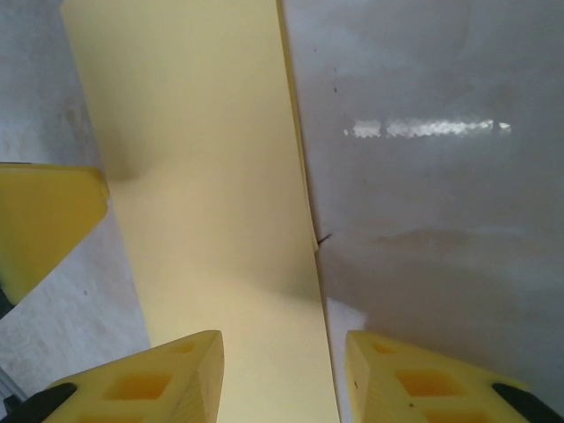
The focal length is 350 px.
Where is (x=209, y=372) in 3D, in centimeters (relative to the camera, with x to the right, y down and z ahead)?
(-1.7, 3.8, 8.2)

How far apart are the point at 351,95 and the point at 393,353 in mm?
59

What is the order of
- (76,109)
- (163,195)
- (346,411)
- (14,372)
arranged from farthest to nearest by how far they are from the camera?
(14,372)
(76,109)
(163,195)
(346,411)

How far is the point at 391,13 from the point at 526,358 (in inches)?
3.02

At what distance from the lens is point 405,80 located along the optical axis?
0.240 ft

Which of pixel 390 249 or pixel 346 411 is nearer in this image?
pixel 390 249

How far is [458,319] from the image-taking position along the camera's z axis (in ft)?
0.257

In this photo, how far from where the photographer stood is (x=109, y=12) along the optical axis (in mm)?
126

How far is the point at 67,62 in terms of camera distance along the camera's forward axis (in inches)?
5.94

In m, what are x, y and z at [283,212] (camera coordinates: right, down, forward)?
(0.000, 0.000, 0.100)

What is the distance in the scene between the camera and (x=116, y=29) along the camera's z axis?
12.6cm

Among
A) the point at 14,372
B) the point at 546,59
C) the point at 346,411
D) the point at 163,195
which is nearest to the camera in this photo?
the point at 546,59

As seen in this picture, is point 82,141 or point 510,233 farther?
point 82,141

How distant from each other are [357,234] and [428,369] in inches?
1.32

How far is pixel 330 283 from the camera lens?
9.7 cm

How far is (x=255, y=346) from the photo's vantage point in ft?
0.399

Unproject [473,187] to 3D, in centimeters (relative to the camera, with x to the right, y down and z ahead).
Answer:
(3.9, -0.5, 7.0)

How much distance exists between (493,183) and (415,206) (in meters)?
0.016

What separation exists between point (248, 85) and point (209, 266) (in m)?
0.064

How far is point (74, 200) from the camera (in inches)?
3.96

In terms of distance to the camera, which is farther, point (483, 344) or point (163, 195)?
point (163, 195)

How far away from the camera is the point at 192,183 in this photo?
12.1 cm

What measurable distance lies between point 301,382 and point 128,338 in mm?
109
